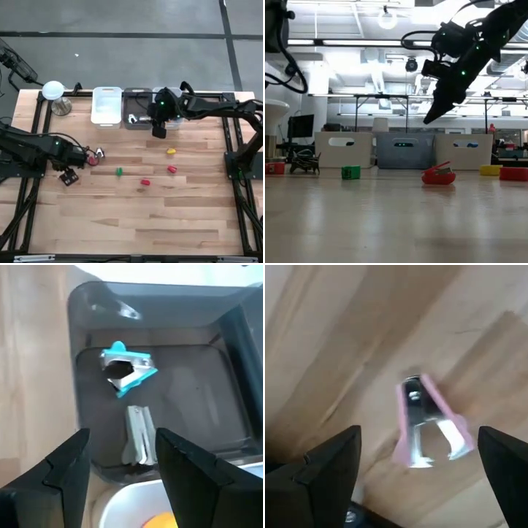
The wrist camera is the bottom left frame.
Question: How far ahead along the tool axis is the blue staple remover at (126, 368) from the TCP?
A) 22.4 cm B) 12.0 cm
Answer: B

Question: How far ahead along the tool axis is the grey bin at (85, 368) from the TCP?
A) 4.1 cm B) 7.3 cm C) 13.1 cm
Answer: C

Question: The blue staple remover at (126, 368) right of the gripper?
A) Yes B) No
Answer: A

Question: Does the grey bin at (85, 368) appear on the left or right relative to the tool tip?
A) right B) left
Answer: B

